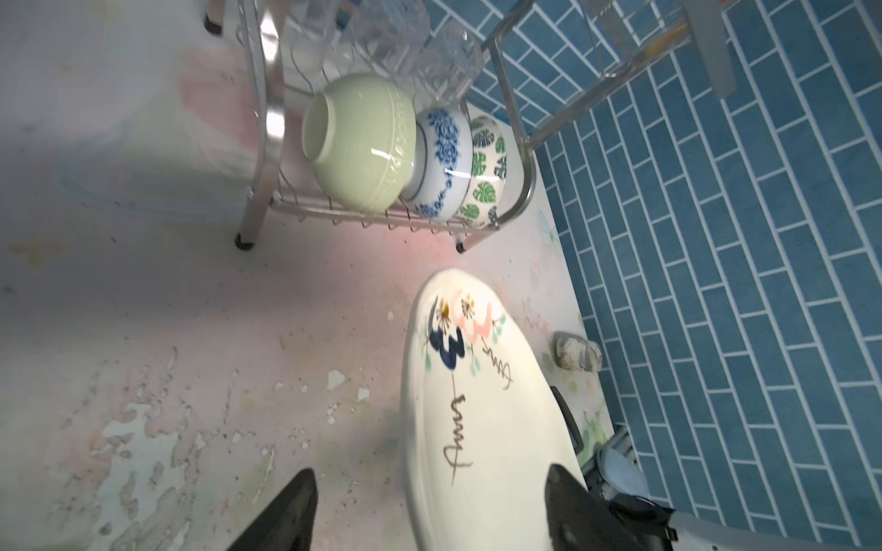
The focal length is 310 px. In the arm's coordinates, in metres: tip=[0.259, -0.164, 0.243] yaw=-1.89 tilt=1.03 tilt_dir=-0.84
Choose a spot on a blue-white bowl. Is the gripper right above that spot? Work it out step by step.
Blue-white bowl: pixel (433, 193)
Spot straight below the gripper: (246, 451)
Offset right in the picture ≈ 0.109 m
Offset up in the picture ≈ 0.232 m
Picture right, in the arm's axes = (cos(yaw), sin(yaw)) = (cos(-1.89), sin(-1.89)) = (-0.314, -0.949)
Picture up, in the arm's axes = (-sin(yaw), cos(yaw)) = (0.949, -0.314)
Move = offset right × picture right + offset up × picture up = 0.109 × (-0.314, -0.949) + 0.232 × (0.949, -0.314) = (0.186, -0.176) m
Target = tip + move = (0.259, -0.164) + (0.186, -0.176) = (0.445, -0.340) m
Distance to move = √(0.186² + (-0.176)²) = 0.256 m
Lined up (within 0.02 m)? 0.256 ≥ 0.02, so no
